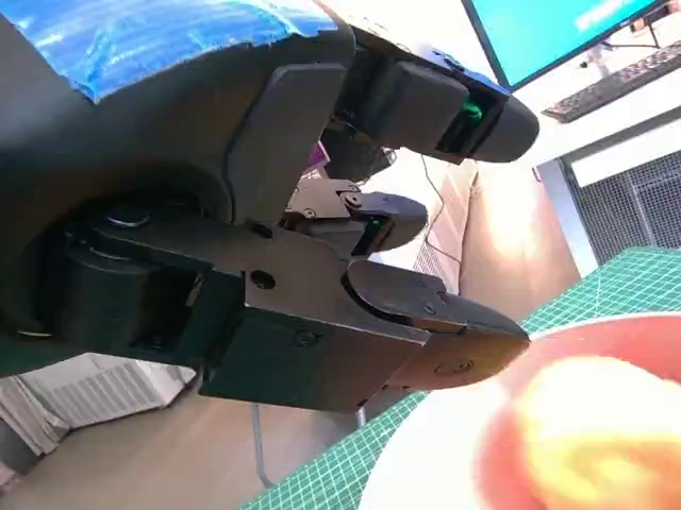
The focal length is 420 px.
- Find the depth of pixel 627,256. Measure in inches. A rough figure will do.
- Depth: 17 inches.
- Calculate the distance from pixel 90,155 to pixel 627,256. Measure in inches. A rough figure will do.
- About 20 inches apart.
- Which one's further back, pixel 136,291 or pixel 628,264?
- pixel 628,264
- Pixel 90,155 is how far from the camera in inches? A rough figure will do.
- Roughly 2 inches from the viewpoint.
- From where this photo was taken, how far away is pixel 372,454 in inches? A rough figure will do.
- Roughly 14 inches.
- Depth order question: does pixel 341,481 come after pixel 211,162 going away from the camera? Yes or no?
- yes
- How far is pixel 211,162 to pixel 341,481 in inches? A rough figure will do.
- Roughly 14 inches in a straight line.
